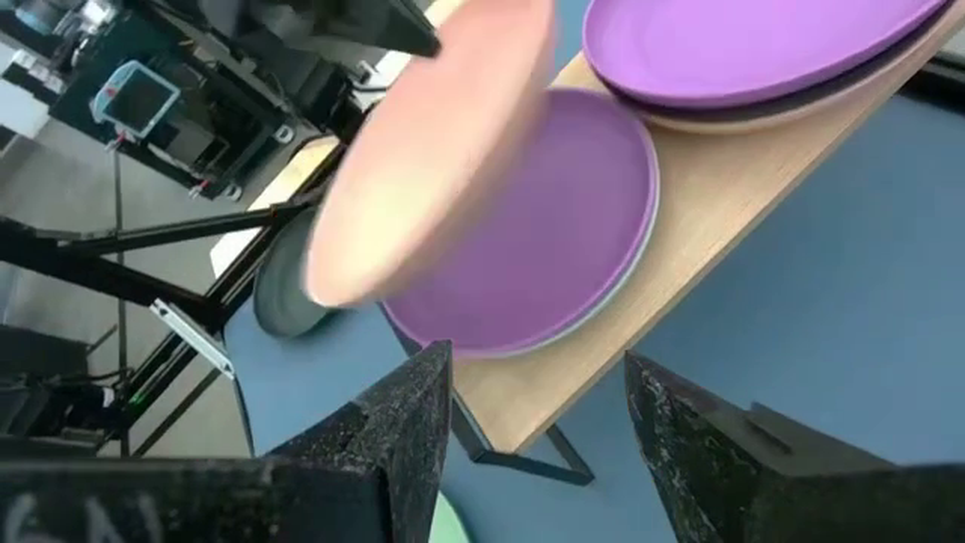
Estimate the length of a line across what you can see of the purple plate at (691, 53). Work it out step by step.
Physical span ~ 15.0 cm
Opposite edges: (585, 54), (875, 54)
Span in pixels = 875 - 585 = 290 px
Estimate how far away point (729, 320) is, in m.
0.39
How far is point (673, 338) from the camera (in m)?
0.41
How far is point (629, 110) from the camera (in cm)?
29.4
